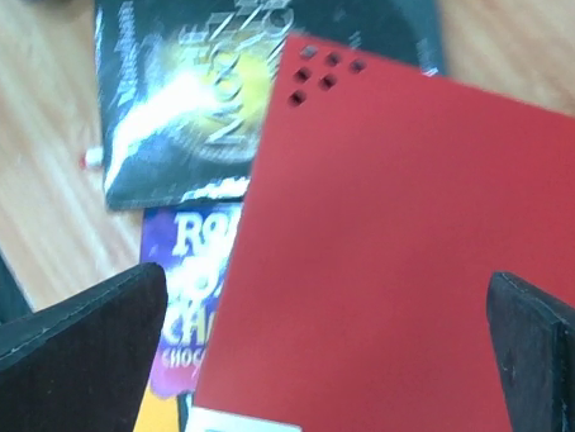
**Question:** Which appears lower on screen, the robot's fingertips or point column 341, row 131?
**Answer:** the robot's fingertips

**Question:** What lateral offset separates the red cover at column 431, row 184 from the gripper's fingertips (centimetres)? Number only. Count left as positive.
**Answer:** -5.5

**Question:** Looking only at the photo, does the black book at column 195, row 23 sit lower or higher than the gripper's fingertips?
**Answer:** higher

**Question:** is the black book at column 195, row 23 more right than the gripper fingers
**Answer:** no

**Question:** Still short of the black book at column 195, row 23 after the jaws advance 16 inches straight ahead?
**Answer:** no

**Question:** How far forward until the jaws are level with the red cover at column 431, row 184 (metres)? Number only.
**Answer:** 0.135

